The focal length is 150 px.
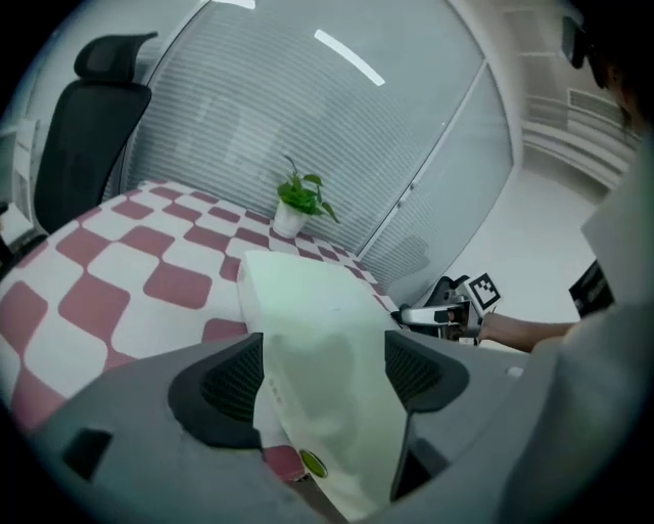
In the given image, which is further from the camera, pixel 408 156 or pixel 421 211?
pixel 421 211

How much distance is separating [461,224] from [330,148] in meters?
1.201

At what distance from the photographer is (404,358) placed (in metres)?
0.065

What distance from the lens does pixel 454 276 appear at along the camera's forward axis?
4.200 feet

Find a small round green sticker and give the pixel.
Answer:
[312,465]

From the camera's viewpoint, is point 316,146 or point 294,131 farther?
point 316,146

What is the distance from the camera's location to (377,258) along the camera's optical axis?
2.905ft

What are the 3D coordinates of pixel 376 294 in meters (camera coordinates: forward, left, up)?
(0.499, -0.164, -0.116)

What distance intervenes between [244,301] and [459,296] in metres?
0.340

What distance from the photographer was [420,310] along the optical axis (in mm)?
217

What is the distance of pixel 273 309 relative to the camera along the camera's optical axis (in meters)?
0.150

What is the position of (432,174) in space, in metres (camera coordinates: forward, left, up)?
(0.662, -0.555, 0.451)

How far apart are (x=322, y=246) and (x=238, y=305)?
429 mm

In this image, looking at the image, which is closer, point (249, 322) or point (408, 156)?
point (249, 322)

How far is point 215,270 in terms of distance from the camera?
21.3cm

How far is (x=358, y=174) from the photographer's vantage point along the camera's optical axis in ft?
1.884

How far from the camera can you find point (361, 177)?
0.585 metres

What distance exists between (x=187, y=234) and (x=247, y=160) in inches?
13.49
